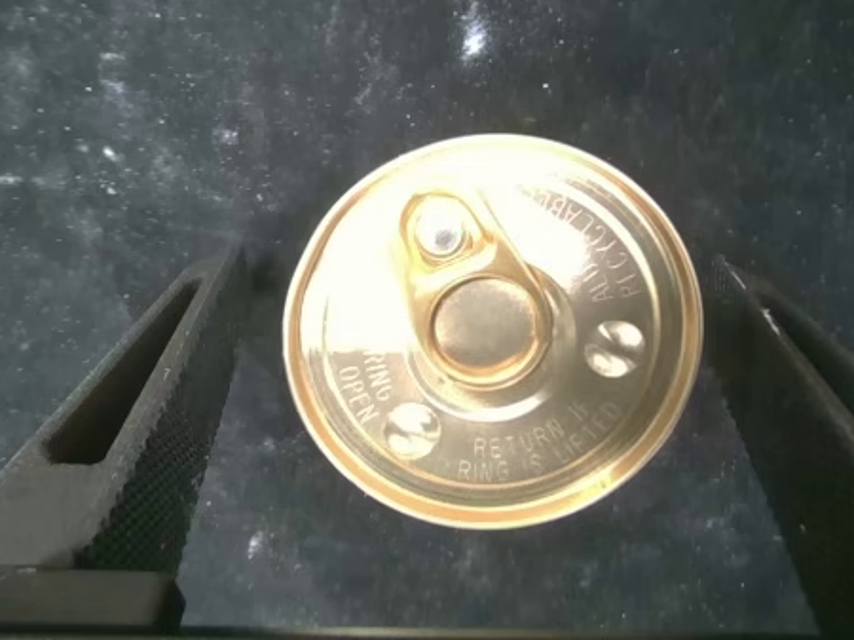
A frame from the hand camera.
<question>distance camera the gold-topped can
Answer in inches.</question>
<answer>3.8</answer>
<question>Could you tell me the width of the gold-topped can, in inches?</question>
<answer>2.6</answer>
